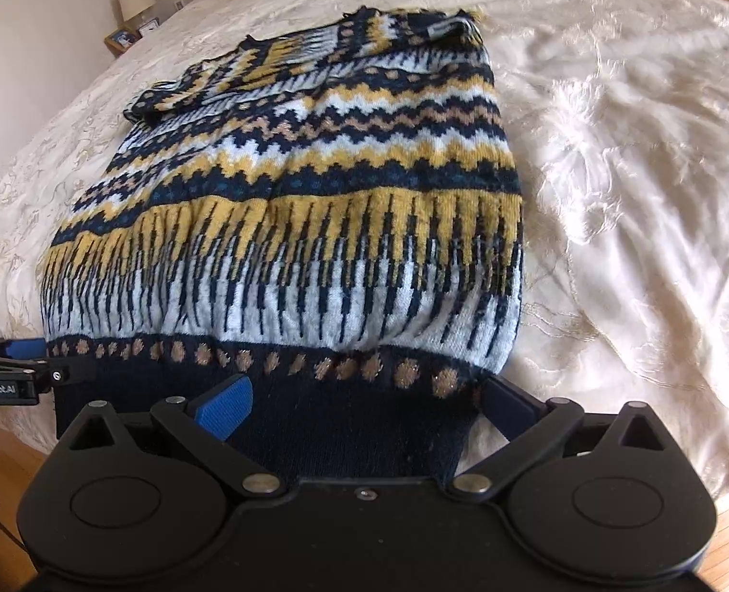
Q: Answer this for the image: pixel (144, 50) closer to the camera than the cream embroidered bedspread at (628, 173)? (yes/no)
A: No.
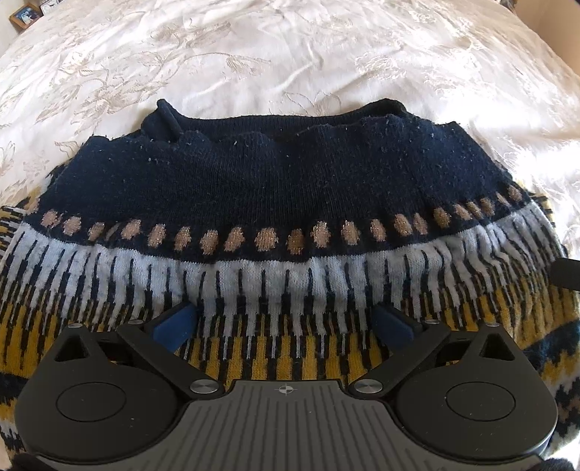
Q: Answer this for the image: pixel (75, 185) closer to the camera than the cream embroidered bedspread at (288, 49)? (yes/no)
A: Yes.
